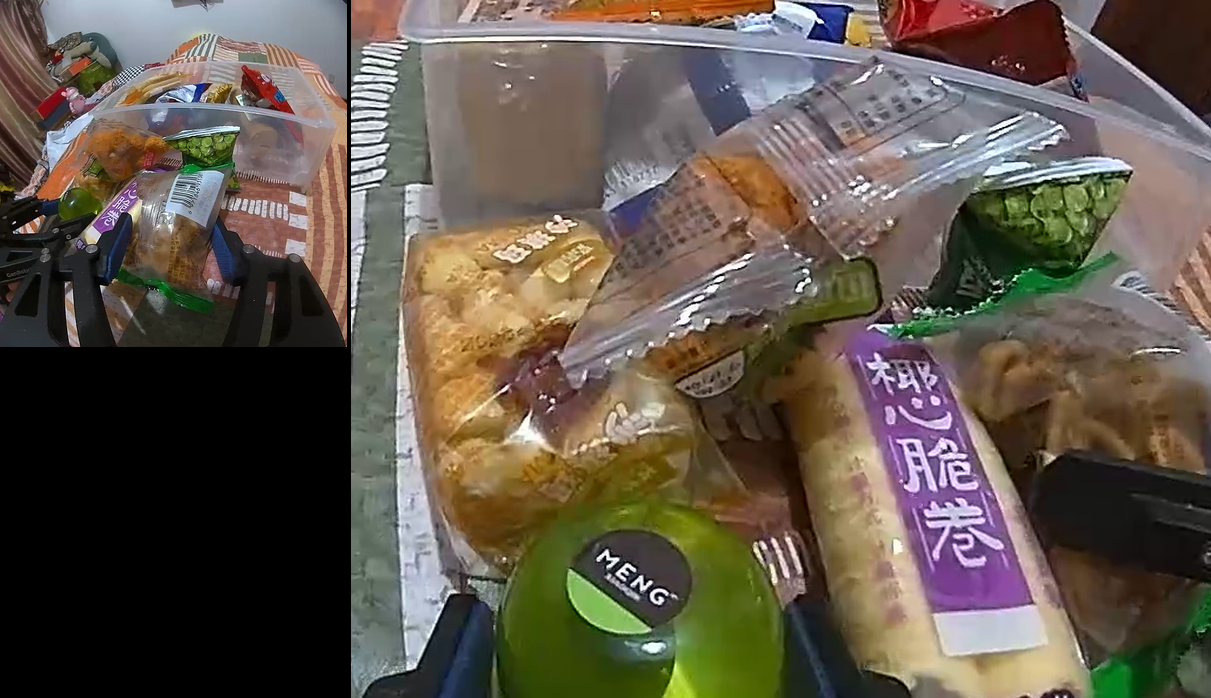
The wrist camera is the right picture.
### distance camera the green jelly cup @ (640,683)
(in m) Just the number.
0.087

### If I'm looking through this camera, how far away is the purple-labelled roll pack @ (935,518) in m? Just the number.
0.128

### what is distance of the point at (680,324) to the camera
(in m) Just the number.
0.110

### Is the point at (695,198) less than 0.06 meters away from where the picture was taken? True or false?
false

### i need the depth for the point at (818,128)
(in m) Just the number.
0.114

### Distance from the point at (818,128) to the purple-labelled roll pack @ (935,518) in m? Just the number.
0.071

